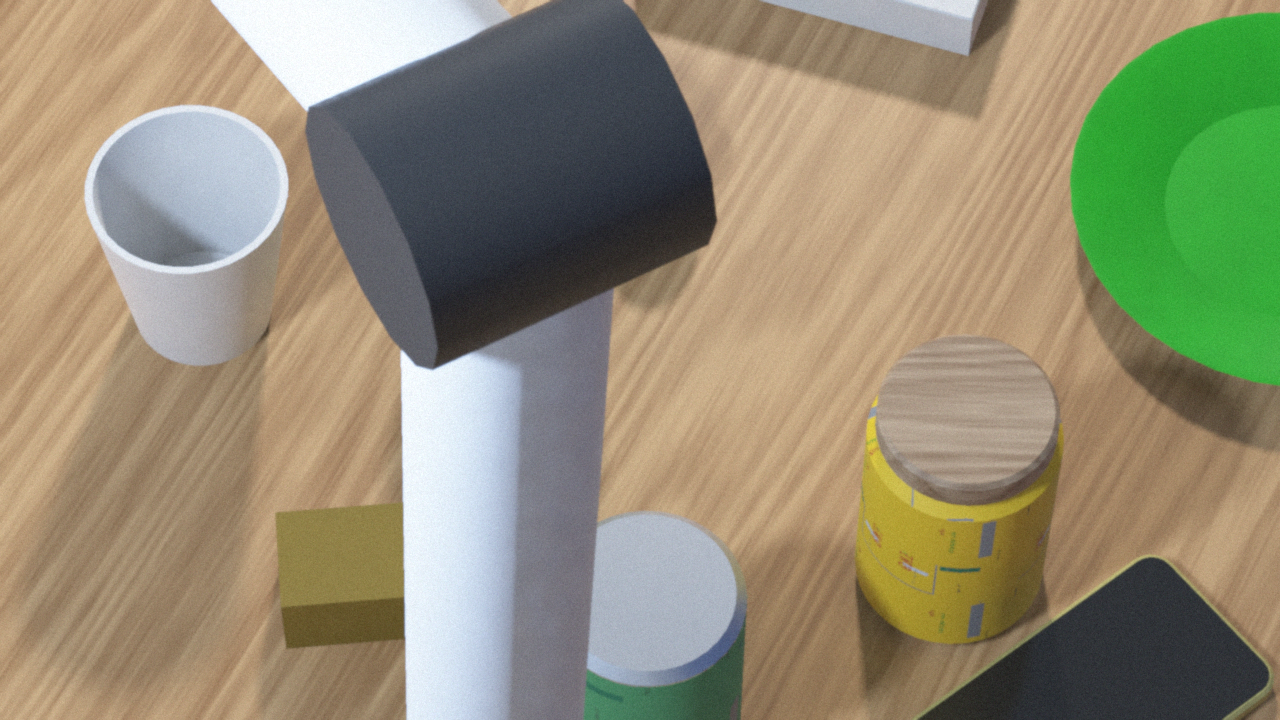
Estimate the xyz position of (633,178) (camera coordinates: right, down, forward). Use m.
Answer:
(-0.001, -0.039, 0.957)

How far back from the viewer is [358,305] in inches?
73.01

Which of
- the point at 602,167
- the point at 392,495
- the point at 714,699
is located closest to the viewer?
the point at 602,167

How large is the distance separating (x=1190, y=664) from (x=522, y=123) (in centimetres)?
86.1

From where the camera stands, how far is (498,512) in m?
1.07

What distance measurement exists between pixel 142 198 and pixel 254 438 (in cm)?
10.8

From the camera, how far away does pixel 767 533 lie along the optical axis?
1798mm

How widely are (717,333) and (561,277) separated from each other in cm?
88.9

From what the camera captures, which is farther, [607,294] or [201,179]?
[201,179]

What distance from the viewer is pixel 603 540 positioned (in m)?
1.67

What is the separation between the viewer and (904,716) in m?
1.75

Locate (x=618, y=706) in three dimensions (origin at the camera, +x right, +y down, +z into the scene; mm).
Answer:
(-8, 128, 1659)

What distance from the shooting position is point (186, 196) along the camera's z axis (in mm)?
1836

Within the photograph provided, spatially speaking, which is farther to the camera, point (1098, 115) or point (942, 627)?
point (1098, 115)

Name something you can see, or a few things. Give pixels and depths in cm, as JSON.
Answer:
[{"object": "cup", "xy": [191, 217], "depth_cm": 184.7}, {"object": "can", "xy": [664, 622], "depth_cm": 165.2}]

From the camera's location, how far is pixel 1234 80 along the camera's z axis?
1.91 metres

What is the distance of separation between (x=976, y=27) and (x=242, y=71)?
1.032 ft

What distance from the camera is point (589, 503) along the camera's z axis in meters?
1.10
